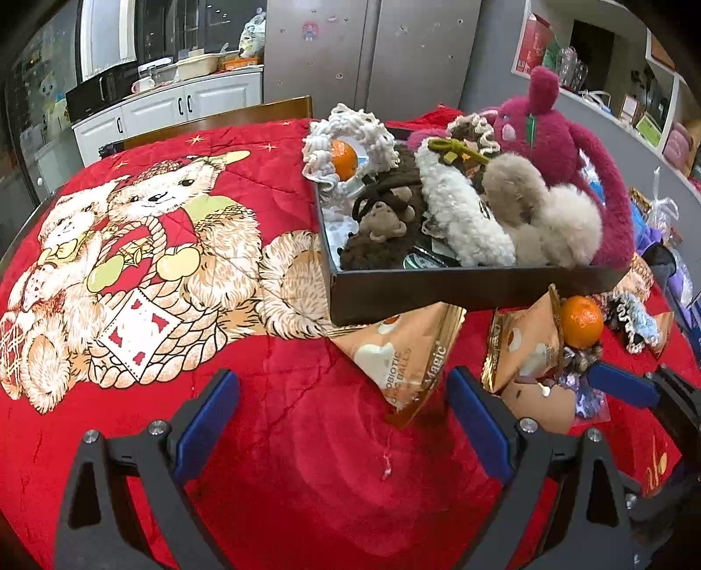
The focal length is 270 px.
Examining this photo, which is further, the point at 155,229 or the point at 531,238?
the point at 155,229

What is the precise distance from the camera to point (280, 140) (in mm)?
288

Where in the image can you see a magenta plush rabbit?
[565, 145]

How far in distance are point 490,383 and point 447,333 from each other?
5.6cm

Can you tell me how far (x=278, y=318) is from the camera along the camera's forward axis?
135 millimetres

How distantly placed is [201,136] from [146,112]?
4.632 feet

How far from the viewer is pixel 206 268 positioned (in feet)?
0.497

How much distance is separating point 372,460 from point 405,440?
0.017 metres

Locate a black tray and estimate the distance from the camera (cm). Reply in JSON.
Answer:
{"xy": [437, 287], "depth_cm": 12.1}

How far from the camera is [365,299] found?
12.1cm

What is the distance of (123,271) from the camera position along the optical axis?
14.2cm

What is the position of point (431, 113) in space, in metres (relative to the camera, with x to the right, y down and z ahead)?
(0.165, -0.338, 0.405)

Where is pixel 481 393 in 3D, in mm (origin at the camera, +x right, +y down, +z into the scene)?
(51, 37, 86)

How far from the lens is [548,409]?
88mm

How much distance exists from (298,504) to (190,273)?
0.139m

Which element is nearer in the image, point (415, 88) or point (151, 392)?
point (151, 392)

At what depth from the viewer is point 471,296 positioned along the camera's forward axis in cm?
13.3

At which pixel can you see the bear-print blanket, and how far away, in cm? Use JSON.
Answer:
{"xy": [131, 246], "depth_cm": 15.7}

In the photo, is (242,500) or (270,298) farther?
(270,298)

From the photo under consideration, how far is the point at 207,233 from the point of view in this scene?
172 mm
